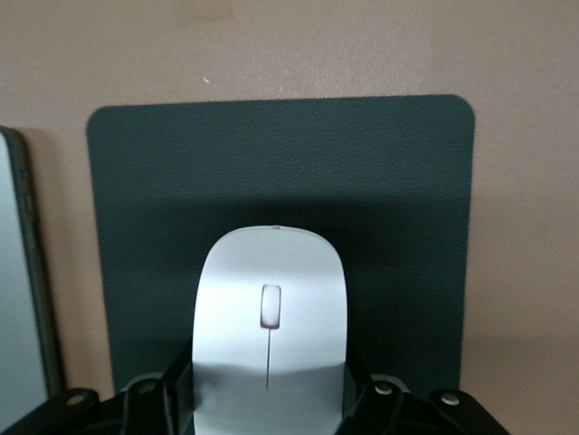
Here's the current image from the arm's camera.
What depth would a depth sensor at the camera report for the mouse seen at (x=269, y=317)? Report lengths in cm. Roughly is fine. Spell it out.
thirteen centimetres
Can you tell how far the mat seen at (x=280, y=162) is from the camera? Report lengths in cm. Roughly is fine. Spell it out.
fifteen centimetres
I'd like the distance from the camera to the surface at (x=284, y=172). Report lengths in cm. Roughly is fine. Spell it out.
fifteen centimetres
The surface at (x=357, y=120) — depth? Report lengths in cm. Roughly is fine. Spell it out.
fourteen centimetres
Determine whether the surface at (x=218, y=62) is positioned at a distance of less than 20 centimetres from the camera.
yep
